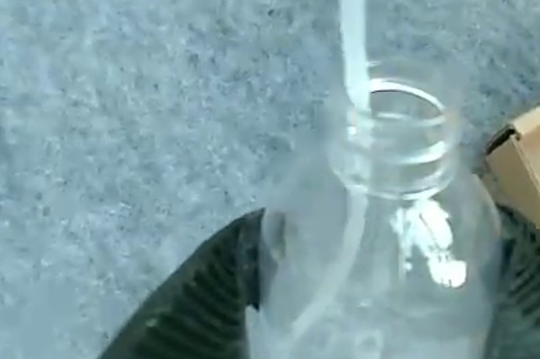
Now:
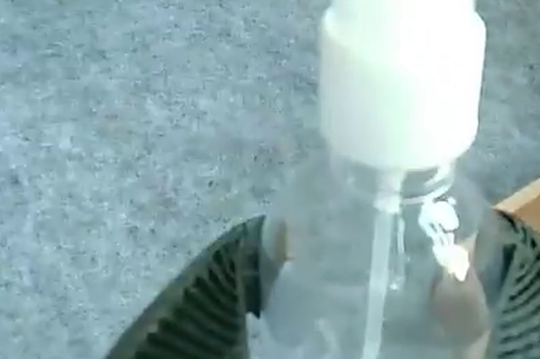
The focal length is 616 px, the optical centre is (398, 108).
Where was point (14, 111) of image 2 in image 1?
out of view
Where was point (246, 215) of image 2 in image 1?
[306, 53]
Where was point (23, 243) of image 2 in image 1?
[85, 60]
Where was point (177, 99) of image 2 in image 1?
out of view
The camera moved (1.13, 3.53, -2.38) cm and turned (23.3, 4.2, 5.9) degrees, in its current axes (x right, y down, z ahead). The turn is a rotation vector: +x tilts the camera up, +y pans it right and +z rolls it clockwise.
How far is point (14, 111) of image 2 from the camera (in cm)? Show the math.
In image 1: out of view, so can't triangulate
Estimated depth ≈ 26.7 cm
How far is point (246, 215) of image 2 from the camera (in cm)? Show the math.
In image 1: (306, 53)
Lens distortion: small
Corrected for the turn = (306, 53) rotated by (-23.3, -4.2, -5.9) degrees = (261, 325)
Disparity in y = 325 − 215 = 110 px
Pixels from centre = 325 − 108 = 217 px
Depth = (focal length × move down − pixels from centre × move ahead) ÷ disparity = (616 × 3.53 − 217 × (-2.38)) ÷ 110 = (2174.48 − (-516.46)) ÷ 110 = 2690.94 ÷ 110 = 24.5 cm
